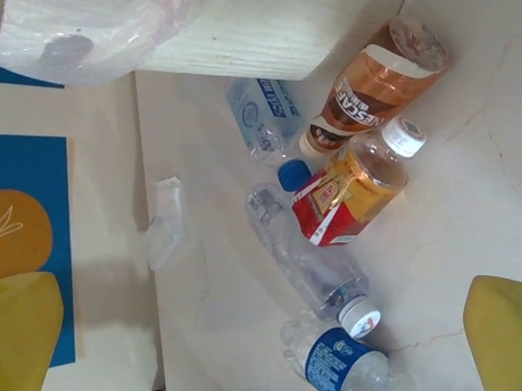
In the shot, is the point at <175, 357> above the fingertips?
No

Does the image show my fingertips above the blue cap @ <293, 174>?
No

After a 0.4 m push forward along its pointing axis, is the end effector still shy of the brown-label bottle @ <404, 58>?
No

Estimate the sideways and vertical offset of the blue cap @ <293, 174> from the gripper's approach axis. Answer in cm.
3.2 cm right / 15.9 cm down

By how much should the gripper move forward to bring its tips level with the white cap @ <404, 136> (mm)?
228 mm

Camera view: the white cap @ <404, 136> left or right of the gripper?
Right

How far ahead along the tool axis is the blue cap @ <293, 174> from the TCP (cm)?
31.0 cm

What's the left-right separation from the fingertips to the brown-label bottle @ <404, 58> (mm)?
99 mm right

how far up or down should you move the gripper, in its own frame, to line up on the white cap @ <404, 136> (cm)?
7.6 cm down

